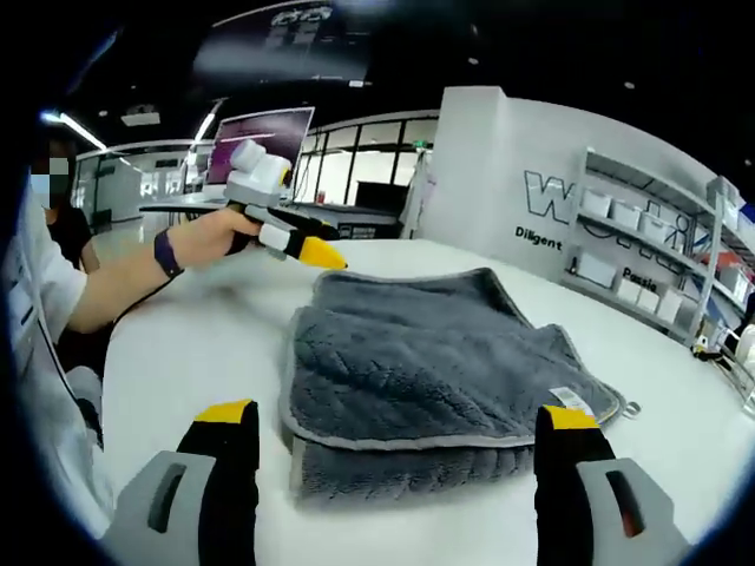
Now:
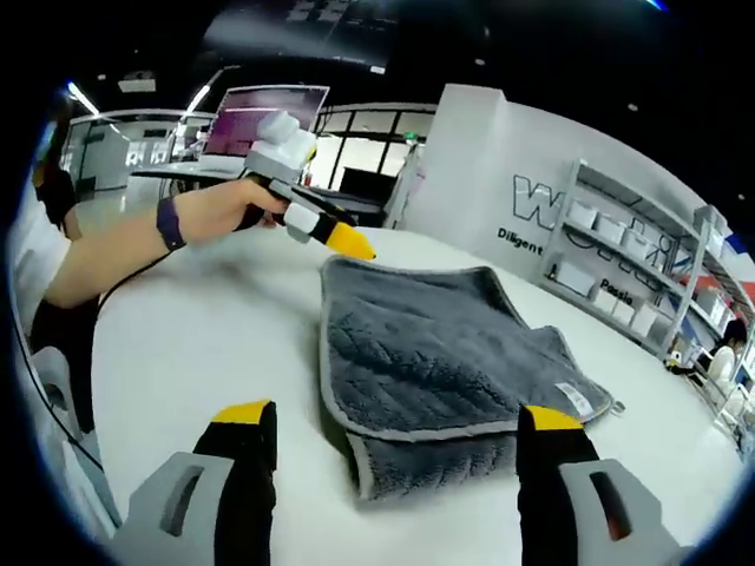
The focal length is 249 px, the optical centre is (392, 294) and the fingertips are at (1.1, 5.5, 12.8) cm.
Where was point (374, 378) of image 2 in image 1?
[332, 387]
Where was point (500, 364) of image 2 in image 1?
[482, 371]
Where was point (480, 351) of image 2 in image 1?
[460, 357]
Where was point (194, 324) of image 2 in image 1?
[188, 341]
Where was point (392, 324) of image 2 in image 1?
[359, 334]
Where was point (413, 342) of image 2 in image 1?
[373, 351]
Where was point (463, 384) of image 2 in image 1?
[421, 394]
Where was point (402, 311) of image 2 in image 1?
[383, 321]
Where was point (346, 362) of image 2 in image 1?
[309, 372]
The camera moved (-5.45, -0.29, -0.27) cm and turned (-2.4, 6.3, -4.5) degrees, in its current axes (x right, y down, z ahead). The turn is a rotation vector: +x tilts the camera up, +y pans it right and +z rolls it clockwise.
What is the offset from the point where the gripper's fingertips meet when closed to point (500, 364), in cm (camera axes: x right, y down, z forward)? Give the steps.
Same point in image 1: (482, 371)
Lens distortion: too large to triangulate
Depth by eye ~ 22.7 cm
Right of the camera ~ 10.9 cm
Down from the camera ~ 7.2 cm
Offset = (right, down, depth) - fingertips = (10.9, 7.2, 22.7) - (1.1, 5.5, 12.8) = (9.8, 1.7, 9.9) cm
Would closing now pinch that exact spot? no
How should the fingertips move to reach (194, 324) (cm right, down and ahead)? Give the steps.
Same point in image 1: (188, 341)
Lens distortion: too large to triangulate
Depth by eye ~ 16.7 cm
Right of the camera ~ -17.6 cm
Down from the camera ~ 2.7 cm
Offset = (right, down, depth) - fingertips = (-17.6, 2.7, 16.7) - (1.1, 5.5, 12.8) = (-18.7, -2.8, 3.9) cm
Would closing now pinch that exact spot? no
